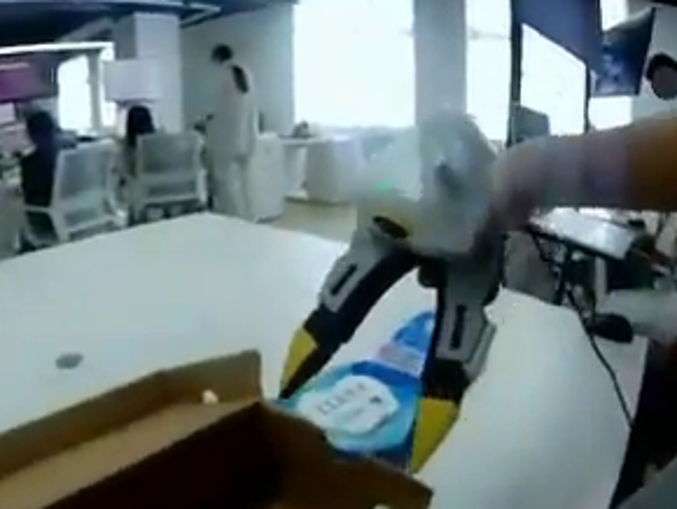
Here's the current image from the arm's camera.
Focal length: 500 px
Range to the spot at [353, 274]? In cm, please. Roughly 32.3cm
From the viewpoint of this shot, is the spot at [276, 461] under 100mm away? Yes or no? No
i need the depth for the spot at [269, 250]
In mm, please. Roughly 1041mm
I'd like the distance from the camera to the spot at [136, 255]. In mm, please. Roughly 982mm
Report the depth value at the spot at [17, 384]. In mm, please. Roughly 481mm
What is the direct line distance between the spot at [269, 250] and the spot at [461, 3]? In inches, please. Roughly 185.5in
